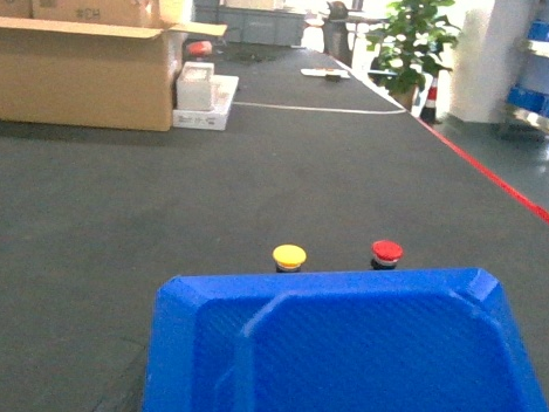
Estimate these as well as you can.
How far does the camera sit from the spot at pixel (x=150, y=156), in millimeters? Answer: 1048 millimeters or so.
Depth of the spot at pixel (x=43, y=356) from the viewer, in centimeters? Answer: Approximately 48.6 centimeters.
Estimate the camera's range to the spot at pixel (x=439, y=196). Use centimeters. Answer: About 97.9 centimeters.
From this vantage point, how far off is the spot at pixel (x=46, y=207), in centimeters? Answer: 79.0 centimeters or so.
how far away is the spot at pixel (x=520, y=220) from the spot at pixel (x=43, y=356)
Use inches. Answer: My estimate is 32.7 inches.
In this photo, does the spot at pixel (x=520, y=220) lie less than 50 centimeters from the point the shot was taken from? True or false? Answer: false
